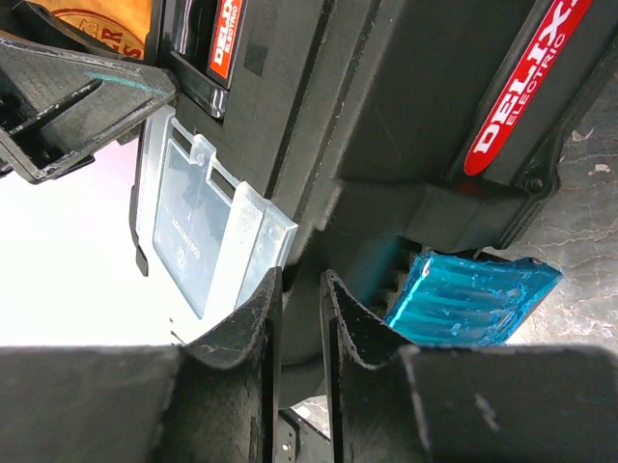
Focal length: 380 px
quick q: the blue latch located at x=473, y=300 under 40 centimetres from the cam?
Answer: yes
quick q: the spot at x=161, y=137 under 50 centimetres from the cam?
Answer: yes
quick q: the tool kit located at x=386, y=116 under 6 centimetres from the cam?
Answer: no
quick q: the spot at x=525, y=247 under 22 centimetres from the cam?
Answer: no
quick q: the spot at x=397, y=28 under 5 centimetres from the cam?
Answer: no
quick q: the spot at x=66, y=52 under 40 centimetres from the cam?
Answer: yes
